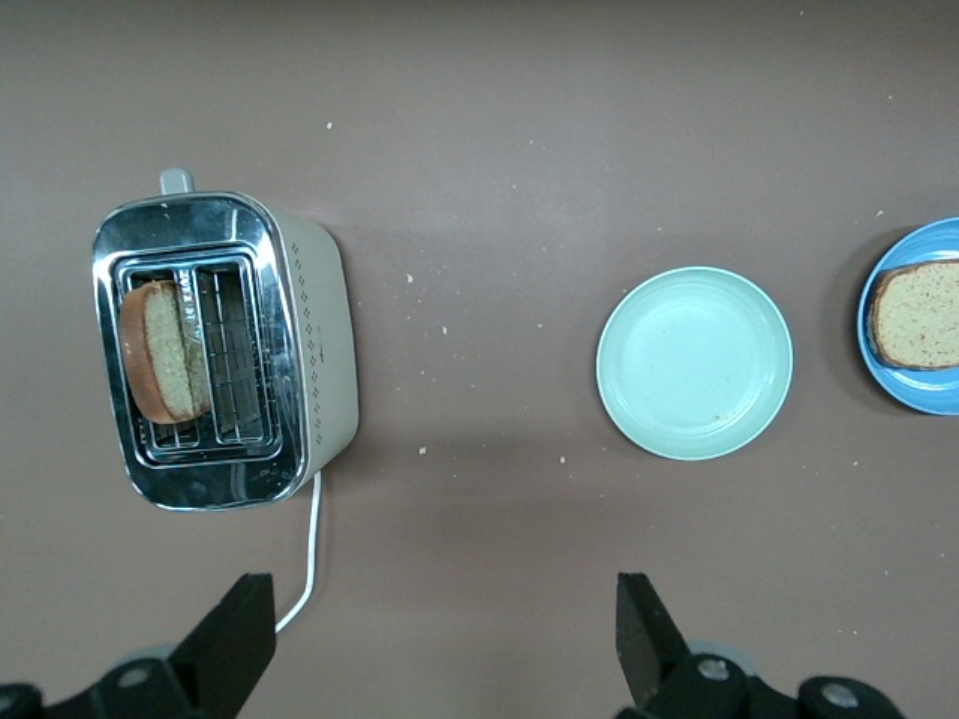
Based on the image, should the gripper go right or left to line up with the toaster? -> left
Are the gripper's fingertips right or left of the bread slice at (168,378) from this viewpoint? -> right
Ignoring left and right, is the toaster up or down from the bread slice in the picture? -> up
